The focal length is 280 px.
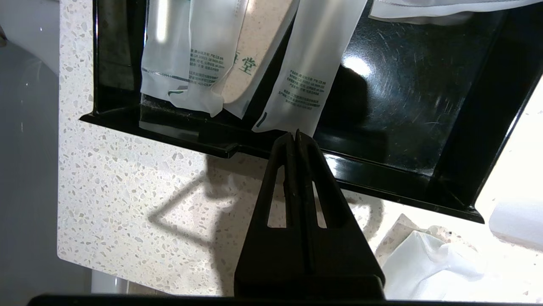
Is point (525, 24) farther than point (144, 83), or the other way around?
point (144, 83)

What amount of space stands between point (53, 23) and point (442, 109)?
1.804ft

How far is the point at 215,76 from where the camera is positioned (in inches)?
5.84

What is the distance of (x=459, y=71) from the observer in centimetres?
14.8

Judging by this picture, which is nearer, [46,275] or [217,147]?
[217,147]

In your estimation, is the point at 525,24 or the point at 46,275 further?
the point at 46,275

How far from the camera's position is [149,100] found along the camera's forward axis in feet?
0.594

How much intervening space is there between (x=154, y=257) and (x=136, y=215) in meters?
0.039

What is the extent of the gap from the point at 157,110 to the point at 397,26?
0.499ft

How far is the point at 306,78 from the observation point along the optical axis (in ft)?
0.493

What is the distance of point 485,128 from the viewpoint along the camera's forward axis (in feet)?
0.437

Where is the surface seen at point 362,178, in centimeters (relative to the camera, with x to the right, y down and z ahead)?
(4.9, 1.1, 14.7)

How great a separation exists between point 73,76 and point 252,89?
13.7 centimetres

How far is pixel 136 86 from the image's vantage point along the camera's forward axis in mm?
176

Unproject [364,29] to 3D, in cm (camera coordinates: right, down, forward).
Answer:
(5.1, -6.9, 15.0)

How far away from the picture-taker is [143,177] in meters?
0.213

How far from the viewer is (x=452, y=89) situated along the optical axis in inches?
5.98
